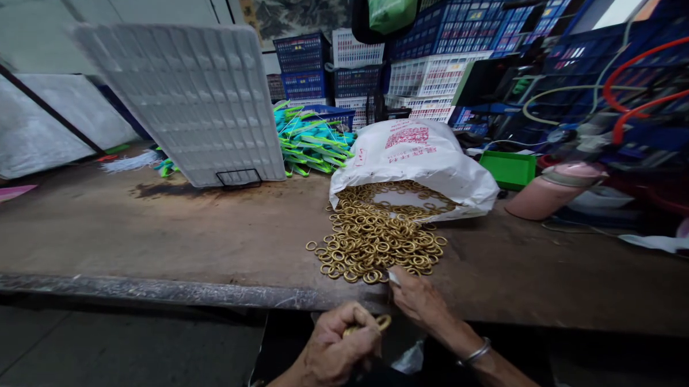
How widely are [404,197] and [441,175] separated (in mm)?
190

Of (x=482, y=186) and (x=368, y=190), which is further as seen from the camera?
(x=368, y=190)

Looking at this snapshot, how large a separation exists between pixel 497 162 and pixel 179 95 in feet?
3.52

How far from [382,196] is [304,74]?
8.987ft

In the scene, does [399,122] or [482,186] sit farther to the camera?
[399,122]

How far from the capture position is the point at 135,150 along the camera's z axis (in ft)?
3.68

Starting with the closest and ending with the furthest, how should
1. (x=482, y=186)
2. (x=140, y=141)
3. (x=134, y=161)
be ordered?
(x=482, y=186) < (x=134, y=161) < (x=140, y=141)

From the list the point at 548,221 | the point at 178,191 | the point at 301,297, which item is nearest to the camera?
the point at 301,297

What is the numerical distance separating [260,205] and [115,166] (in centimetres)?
108.9

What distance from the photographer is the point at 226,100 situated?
44.5 cm

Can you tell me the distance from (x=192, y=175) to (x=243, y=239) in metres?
0.42

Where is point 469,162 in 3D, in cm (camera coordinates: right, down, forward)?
(31.4, -10.7, 51.4)

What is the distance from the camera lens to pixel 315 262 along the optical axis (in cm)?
39.5

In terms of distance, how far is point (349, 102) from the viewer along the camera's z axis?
250.4cm

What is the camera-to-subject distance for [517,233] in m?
0.51

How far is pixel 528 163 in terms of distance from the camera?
77.6 cm

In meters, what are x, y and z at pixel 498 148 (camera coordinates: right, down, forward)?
(0.687, -0.273, 0.932)

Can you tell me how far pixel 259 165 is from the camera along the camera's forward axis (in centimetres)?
63.7

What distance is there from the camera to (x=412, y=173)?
17.39 inches

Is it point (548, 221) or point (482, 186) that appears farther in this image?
point (548, 221)

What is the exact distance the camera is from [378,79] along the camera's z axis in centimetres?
231.1

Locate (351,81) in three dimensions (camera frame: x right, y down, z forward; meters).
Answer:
(0.076, -1.899, 2.294)

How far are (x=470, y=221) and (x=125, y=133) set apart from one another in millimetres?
2164
